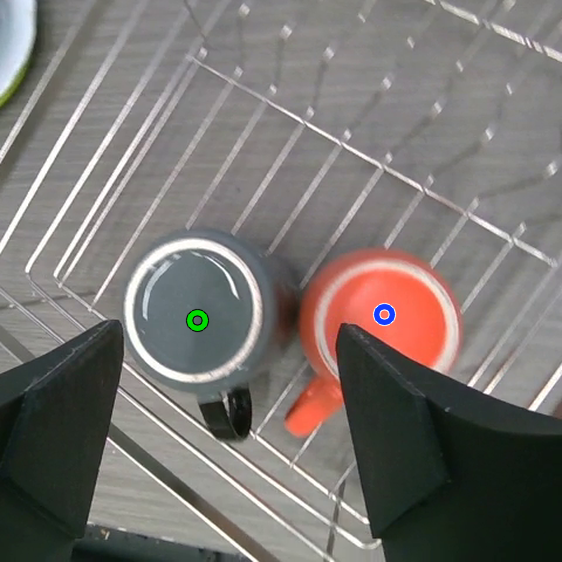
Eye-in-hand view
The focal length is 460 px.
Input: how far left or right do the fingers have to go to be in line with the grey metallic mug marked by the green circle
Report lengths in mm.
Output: 16 mm to the left
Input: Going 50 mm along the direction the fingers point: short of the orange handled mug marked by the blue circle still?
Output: no
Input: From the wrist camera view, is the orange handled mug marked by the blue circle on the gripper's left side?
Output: no
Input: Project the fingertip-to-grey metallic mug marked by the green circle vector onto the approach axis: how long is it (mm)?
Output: 48 mm
